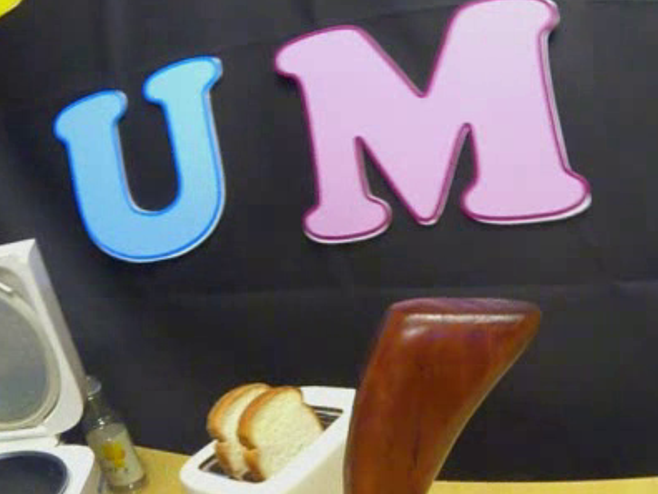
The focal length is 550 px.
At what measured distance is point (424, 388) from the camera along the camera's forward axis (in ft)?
0.316

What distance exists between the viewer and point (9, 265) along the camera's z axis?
45.4 cm

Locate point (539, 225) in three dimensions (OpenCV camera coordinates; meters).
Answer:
(0.238, -0.030, 0.575)

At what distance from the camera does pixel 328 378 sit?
713 mm

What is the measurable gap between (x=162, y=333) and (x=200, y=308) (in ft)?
0.313

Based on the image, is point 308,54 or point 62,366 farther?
point 308,54

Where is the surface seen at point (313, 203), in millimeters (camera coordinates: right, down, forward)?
(-21, -63, 682)

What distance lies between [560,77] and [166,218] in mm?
574

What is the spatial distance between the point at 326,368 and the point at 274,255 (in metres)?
0.187

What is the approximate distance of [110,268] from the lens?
0.820 meters

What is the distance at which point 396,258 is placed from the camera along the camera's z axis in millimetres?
650

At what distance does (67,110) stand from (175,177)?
0.866 feet

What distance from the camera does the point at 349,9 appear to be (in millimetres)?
623

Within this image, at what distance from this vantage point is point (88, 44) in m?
0.784

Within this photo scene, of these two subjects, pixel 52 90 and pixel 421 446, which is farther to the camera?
pixel 52 90

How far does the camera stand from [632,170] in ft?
1.720

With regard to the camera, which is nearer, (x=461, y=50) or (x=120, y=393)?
(x=461, y=50)

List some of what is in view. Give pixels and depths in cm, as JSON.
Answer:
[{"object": "spoon", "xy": [424, 405], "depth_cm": 9.7}, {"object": "white toaster", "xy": [274, 486], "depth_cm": 38.2}, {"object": "small bottle", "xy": [115, 446], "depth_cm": 63.3}]
